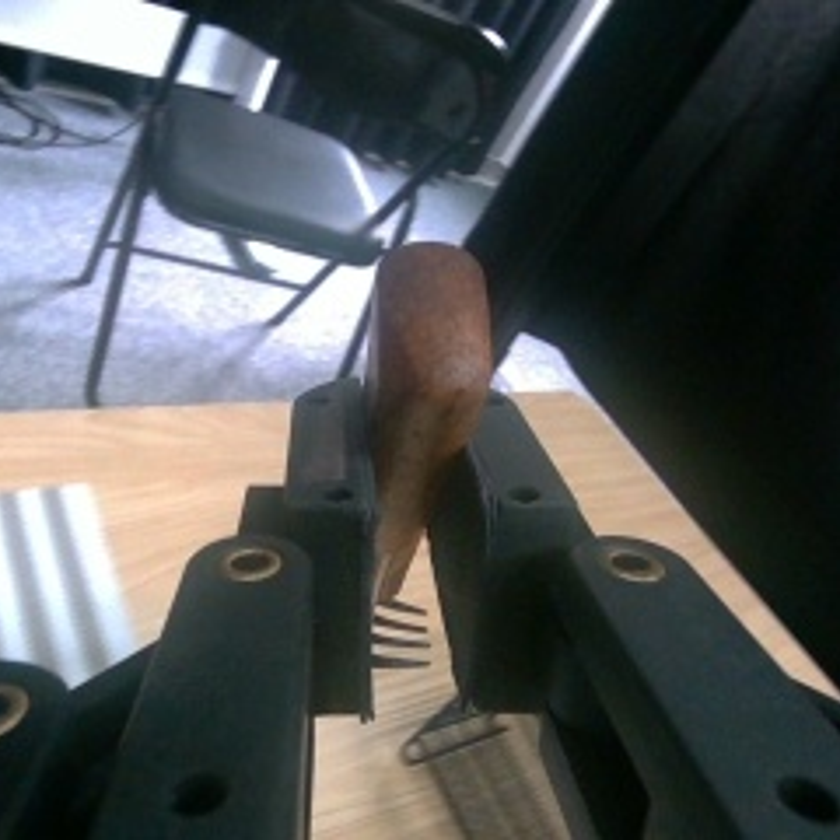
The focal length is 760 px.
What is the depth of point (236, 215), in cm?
109.3
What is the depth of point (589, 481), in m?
0.63
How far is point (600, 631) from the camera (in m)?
0.06
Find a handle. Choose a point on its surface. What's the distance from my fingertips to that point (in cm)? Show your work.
Where the fingertips would meet: pixel (390, 471), depth ≈ 11.4 cm
Handle: pixel (425, 376), depth ≈ 8.1 cm
Forward = object depth - fingertip depth = 8.1 - 11.4 = -3.3 cm
Right of the fingertips ≈ 0.1 cm
Down from the fingertips ≈ -1.2 cm
Total distance = sqrt(forward^2 + right^2 + down^2) = sqrt((-3.3)^2 + 0.1^2 + (-1.2)^2) = 3.5 cm
